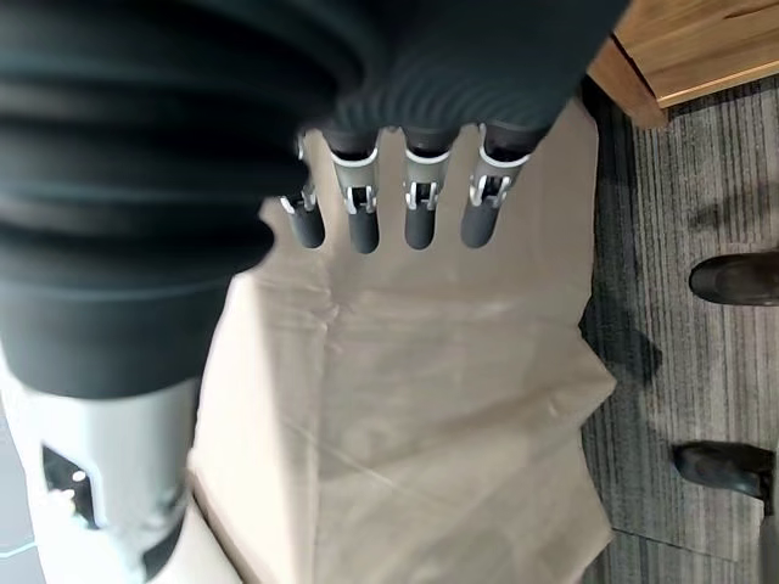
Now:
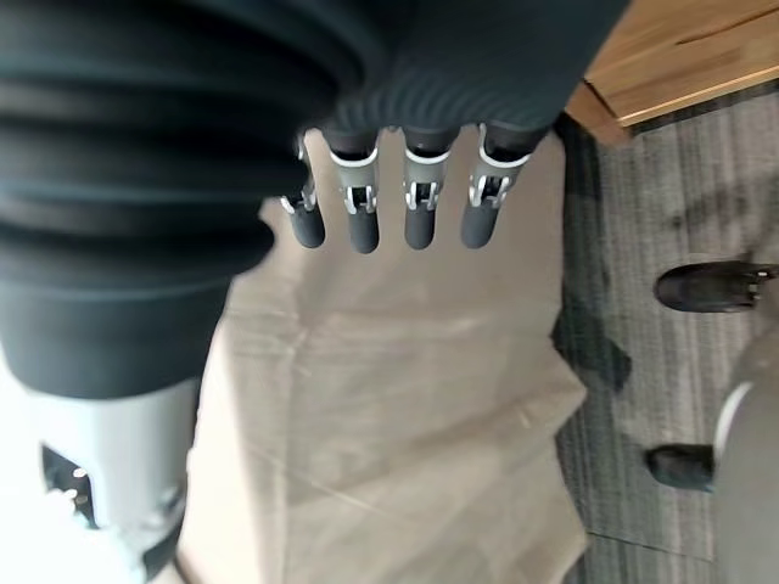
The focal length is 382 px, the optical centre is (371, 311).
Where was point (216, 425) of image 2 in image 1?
[248, 398]
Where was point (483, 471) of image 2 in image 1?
[510, 457]
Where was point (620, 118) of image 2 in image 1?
[659, 98]
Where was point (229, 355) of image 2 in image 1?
[265, 328]
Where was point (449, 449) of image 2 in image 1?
[477, 433]
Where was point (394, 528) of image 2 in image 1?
[422, 509]
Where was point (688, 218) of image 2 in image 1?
[726, 206]
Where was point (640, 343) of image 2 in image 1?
[672, 336]
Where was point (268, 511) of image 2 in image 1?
[299, 485]
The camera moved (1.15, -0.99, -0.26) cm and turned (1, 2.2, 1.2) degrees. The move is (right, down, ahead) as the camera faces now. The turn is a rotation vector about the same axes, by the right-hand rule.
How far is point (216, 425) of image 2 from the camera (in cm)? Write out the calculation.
In image 1: (248, 398)
Lens distortion: small
With the camera's turn undone = (248, 398) rotated by (-1, -2.2, -1.2) degrees = (233, 409)
Parallax in x = 233 - 216 = 17 px
Pixels from centre = 233 - 371 = -138 px
Depth = (focal length · move right - pixels from centre · move ahead) / parallax = (382 · 1.15 - (-138) · (-0.26)) / 17 = (439.3 - 35.88) / 17 = 403.42 / 17 = 23.7 cm
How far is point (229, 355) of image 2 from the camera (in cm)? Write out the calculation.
In image 1: (265, 328)
Lens distortion: small
With the camera's turn undone = (265, 328) rotated by (-1, -2.2, -1.2) degrees = (249, 337)
Parallax in x = 249 - 229 = 20 px
Pixels from centre = 249 - 371 = -122 px
Depth = (focal length · move right - pixels from centre · move ahead) / parallax = (382 · 1.15 - (-122) · (-0.26)) / 20 = (439.3 - 31.72) / 20 = 407.58 / 20 = 20.4 cm
